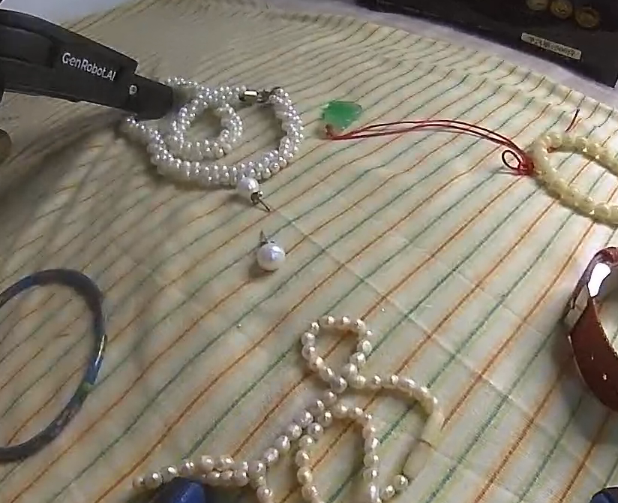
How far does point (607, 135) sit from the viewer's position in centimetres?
21.1

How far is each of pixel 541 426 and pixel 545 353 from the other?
0.97 inches

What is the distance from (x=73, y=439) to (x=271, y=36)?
0.272 meters

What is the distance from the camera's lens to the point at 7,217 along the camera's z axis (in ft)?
0.605

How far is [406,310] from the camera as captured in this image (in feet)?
0.440

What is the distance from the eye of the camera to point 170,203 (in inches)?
6.91

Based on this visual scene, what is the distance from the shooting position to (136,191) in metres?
0.183

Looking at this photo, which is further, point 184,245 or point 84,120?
point 84,120

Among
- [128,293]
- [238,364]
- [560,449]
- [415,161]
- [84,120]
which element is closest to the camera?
[560,449]

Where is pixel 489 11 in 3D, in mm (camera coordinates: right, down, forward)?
(126, -194, 306)

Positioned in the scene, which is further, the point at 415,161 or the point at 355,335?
the point at 415,161

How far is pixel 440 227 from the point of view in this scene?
160 mm

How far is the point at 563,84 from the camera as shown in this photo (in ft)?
0.875

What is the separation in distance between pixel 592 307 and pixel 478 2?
0.294 metres

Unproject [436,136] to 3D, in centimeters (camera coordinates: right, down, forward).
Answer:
(5.6, -5.5, 20.3)

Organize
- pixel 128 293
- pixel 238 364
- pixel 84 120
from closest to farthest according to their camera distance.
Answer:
pixel 238 364
pixel 128 293
pixel 84 120

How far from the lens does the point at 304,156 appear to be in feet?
0.634

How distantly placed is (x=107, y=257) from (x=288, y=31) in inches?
8.55

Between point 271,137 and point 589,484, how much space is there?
181 millimetres

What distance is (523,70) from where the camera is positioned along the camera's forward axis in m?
0.255

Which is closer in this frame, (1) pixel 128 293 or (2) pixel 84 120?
(1) pixel 128 293

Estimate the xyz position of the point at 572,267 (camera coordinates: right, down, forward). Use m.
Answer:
(0.092, 0.003, 0.144)

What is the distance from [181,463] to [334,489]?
40 mm
